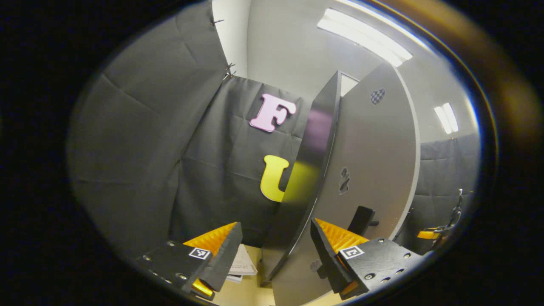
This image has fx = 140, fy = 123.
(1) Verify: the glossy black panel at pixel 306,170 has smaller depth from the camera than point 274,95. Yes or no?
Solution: yes
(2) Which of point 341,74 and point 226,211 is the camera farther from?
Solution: point 226,211
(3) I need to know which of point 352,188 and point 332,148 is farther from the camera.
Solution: point 332,148
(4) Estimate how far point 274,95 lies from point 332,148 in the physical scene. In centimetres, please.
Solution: 89.2
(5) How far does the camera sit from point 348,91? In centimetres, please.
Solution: 42.4
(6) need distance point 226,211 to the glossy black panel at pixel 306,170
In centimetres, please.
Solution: 69.8
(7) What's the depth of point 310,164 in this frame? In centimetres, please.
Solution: 48.4
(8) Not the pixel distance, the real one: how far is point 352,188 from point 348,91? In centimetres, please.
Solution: 42.8
